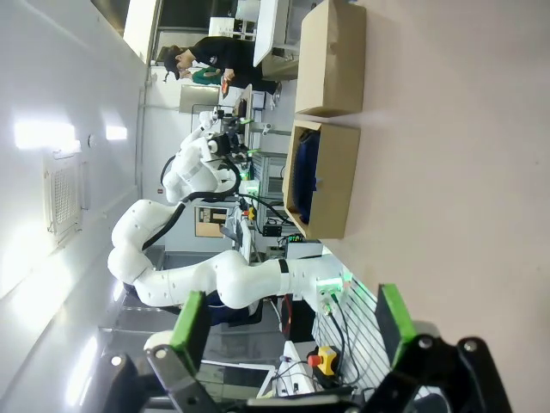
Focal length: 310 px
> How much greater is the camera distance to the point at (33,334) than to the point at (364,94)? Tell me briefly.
Looks like 126.7 cm.
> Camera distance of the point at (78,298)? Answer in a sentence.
It's roughly 287.9 cm from the lens.
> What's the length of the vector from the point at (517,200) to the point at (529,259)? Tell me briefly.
Close to 6.2 cm.
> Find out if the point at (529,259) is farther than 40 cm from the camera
No
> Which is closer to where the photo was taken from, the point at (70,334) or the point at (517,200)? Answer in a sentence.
The point at (517,200) sits closer.
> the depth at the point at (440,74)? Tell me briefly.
Around 35.8 cm.
